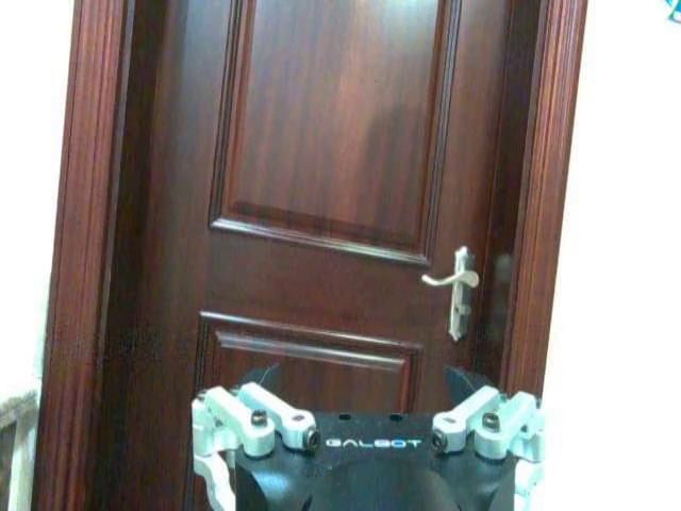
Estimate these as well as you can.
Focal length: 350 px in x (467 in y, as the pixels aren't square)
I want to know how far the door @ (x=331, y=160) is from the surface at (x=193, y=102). ~269mm
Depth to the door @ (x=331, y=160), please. ~675mm
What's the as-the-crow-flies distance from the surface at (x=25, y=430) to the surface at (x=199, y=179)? ~387mm
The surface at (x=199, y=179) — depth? ~641mm
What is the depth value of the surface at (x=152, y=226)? ~628mm
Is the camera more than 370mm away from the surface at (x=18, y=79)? yes
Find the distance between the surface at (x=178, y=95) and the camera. ~630mm
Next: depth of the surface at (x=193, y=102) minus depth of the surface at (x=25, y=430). ~132mm
